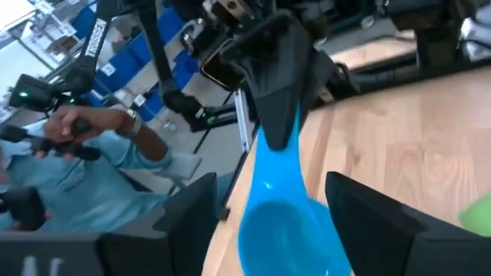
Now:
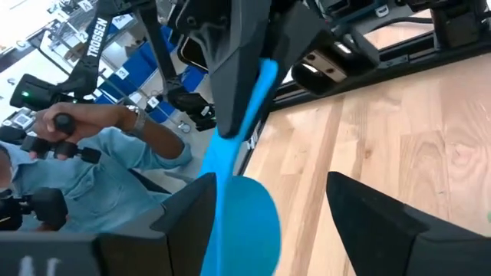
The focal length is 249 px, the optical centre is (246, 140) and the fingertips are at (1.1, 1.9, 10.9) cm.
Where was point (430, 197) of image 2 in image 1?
[410, 199]
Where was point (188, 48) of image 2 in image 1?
[209, 64]
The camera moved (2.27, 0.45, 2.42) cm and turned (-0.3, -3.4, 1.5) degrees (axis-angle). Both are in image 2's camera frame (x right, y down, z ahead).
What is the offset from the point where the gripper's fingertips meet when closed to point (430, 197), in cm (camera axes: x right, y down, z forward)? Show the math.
In image 1: (410, 199)
Lens distortion: small
Corrected for the turn = (410, 199) rotated by (0.3, 3.4, -1.5) degrees = (433, 195)
Parallax in x = 433 − 430 = 3 px, too small to triangulate
Depth ≈ 26.2 cm
Right of the camera ≈ 19.6 cm
Down from the camera ≈ 6.1 cm
Offset = (right, down, depth) − fingertips = (19.6, 6.1, 26.2) − (1.1, 1.9, 10.9) = (18.5, 4.2, 15.3) cm
Between the fingers? no
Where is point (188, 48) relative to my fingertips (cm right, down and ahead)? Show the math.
In image 1: (209, 64)
Lens distortion: small
Corrected for the turn = (209, 64) rotated by (0.3, 3.4, -1.5) degrees = (222, 64)
Parallax in x = 222 − 188 = 34 px
Pixels from centre = 222 − 246 = -24 px
Depth = (focal length × move right − pixels from centre × move ahead) ÷ parallax = (249 × 2.27 − (-24) × 2.42) ÷ 34 = (565.23 − (-58.08)) ÷ 34 = 623.31 ÷ 34 = 18.3 cm
Right of the camera = (x − centre x) × depth ÷ focal length = (188 − 246) × 18.3 ÷ 249 = -4.3 cm
Down from the camera = (y − centre y) × depth ÷ focal length = (48 − 140) × 18.3 ÷ 249 = -6.8 cm
Offset = (right, down, depth) − fingertips = (-4.3, -6.8, 18.3) − (1.1, 1.9, 10.9) = (-5.4, -8.7, 7.4) cm
Between the fingers? no
